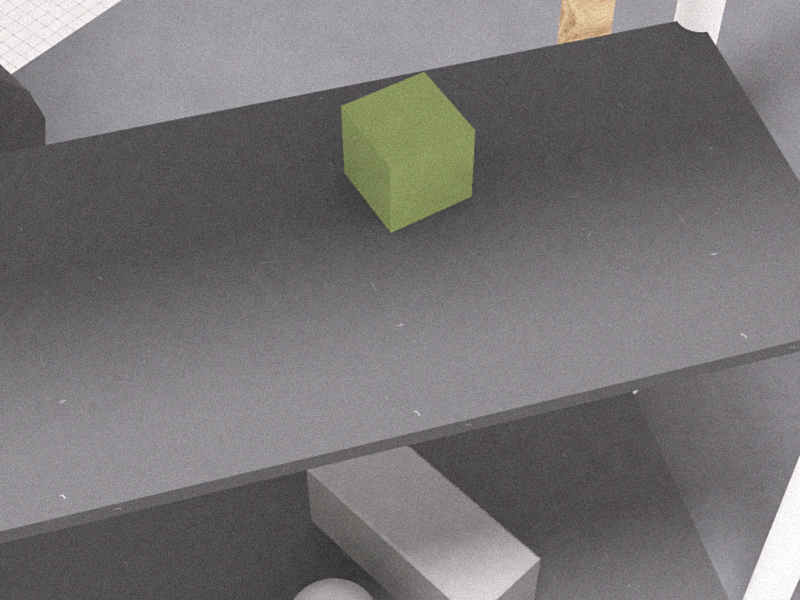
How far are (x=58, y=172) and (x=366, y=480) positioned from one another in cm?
21.6

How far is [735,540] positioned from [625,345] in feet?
0.879

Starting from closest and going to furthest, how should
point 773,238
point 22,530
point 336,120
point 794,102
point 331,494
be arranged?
point 22,530 → point 773,238 → point 336,120 → point 331,494 → point 794,102

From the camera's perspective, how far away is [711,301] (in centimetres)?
47.4

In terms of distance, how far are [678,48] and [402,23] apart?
39.8 centimetres

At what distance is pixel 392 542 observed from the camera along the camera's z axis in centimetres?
63.3

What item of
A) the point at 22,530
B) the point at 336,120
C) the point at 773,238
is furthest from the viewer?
the point at 336,120

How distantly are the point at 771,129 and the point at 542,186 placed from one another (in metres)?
0.403

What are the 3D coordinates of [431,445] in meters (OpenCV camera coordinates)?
(0.016, 0.072, 0.722)

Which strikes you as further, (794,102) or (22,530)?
(794,102)

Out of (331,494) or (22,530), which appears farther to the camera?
(331,494)

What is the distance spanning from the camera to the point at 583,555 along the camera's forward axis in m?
0.684

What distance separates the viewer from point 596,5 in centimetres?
65.9

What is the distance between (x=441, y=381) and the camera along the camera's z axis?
1.493 feet

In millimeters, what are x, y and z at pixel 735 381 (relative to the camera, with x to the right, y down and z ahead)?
(173, 42, 753)

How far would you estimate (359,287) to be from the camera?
47.8 centimetres

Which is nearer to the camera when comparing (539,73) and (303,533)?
(539,73)

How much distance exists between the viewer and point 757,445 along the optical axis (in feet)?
2.391

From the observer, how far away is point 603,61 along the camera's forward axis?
0.545 meters

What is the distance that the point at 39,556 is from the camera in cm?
68.4

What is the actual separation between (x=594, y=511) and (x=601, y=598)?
0.150 feet

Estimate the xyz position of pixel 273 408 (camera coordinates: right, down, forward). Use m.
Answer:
(-0.039, 0.033, 0.449)

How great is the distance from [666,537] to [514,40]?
0.360 metres
